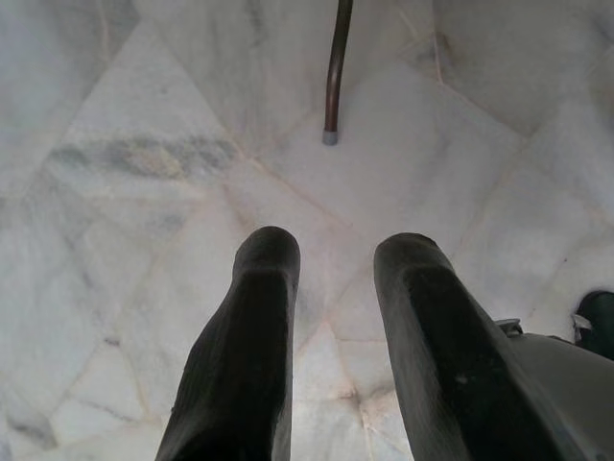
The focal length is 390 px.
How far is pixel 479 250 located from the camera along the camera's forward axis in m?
0.577

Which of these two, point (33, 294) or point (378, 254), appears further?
point (33, 294)

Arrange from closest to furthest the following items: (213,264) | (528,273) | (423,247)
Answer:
(423,247)
(528,273)
(213,264)

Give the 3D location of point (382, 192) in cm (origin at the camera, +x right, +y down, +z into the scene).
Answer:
(11.1, -5.7, 59.8)

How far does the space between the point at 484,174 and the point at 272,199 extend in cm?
32.1

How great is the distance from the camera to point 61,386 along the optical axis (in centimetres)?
68.0

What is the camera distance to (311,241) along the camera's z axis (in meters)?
0.613

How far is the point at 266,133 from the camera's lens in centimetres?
62.5

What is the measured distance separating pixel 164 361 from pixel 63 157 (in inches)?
15.44

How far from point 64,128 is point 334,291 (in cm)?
54.3

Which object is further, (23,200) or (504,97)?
(23,200)

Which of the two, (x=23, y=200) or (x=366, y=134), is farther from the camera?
(x=23, y=200)

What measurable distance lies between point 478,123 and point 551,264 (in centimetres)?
23.1

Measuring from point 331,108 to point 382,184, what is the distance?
0.138m

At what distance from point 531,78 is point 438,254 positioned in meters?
0.614

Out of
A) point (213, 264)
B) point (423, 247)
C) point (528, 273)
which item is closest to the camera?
point (423, 247)

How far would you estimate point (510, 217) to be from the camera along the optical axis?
0.572 m

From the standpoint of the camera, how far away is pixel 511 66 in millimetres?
578

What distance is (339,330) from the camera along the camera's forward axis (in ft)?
1.990

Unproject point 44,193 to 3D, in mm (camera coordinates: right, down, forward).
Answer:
(-464, -63, 683)

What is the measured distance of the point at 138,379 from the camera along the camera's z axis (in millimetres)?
661

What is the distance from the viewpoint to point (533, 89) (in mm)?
572

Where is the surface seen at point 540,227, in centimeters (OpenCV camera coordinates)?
(33.5, -0.4, 56.6)
